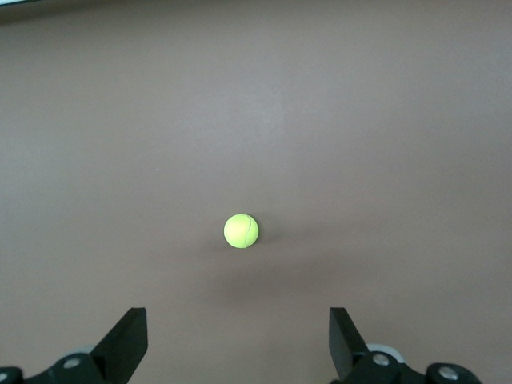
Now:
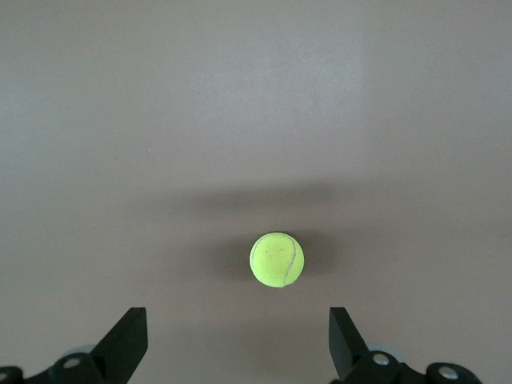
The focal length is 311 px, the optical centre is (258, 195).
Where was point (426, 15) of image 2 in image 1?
[315, 76]
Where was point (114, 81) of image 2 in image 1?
[133, 129]
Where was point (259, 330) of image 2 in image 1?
[237, 283]
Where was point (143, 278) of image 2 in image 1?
[157, 254]
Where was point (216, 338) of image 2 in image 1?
[208, 292]
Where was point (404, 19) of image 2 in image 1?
[303, 79]
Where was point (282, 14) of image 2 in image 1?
[231, 82]
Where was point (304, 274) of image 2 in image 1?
[262, 242]
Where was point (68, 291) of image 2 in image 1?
[107, 268]
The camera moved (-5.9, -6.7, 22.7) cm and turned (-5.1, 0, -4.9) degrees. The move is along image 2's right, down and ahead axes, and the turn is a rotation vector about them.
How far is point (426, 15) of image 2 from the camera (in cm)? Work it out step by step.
Match in image 1: (315, 76)
Lens distortion: small
Without the rotation = (315, 76) rotated by (5.1, 0, 4.9) degrees = (329, 49)
Parallax in x = 329 - 426 = -97 px
Pixels from centre = 329 - 258 = 71 px
Depth = (focal length · move right - pixels from centre · move ahead) / parallax = (311 · (-5.9) - 71 · 22.7) / (-97) = (-1834.9 - 1611.7) / (-97) = -3446.6 / (-97) = 35.5 cm
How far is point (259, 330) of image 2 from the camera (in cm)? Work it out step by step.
Match in image 1: (237, 283)
Lens distortion: small
Without the rotation = (237, 283) rotated by (5.1, 0, 4.9) degrees = (231, 252)
Parallax in y = 252 - 330 = -78 px
Pixels from centre = 252 - 195 = 57 px
Depth = (focal length · move down - pixels from centre · move ahead) / parallax = (311 · (-6.7) - 57 · 22.7) / (-78) = (-2083.7 - 1293.9) / (-78) = -3377.6 / (-78) = 43.3 cm
